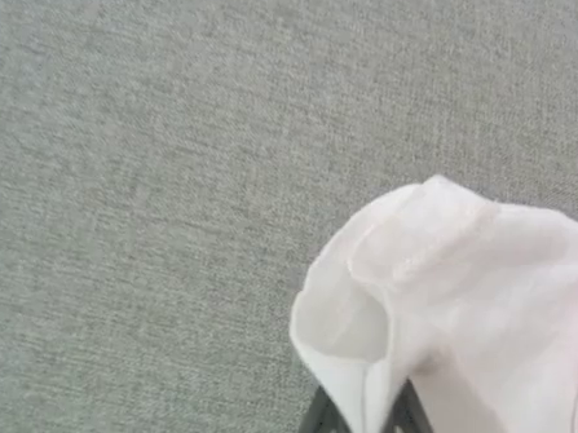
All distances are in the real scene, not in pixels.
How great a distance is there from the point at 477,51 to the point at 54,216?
0.456 feet

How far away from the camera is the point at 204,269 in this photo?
0.162 meters

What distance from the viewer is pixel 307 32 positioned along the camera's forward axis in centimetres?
20.2

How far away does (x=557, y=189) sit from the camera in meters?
0.194

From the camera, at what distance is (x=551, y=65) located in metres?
0.220

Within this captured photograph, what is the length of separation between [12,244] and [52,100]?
4.0cm

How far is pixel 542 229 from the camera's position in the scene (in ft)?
0.531

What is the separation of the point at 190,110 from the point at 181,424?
0.272 ft

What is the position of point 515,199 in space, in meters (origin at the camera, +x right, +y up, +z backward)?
(0.068, 0.006, -0.188)

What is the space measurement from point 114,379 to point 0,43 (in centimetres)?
9.2

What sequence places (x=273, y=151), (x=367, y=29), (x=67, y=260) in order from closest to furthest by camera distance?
(x=67, y=260) → (x=273, y=151) → (x=367, y=29)

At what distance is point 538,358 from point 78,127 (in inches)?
5.16

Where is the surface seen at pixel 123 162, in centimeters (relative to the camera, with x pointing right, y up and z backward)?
(-4.0, 1.3, -17.2)

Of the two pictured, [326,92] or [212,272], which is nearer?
[212,272]

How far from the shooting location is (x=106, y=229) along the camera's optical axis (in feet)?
0.535

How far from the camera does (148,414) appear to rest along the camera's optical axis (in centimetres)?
14.7

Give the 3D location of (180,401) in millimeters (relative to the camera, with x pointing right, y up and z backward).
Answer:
(-25, -43, -148)

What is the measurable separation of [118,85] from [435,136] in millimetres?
88

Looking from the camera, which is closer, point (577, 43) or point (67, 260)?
point (67, 260)

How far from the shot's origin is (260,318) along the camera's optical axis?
15.9 cm

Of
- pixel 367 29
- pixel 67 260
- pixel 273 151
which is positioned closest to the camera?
pixel 67 260

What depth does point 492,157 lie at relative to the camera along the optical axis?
194 mm

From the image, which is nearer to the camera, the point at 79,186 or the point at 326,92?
the point at 79,186
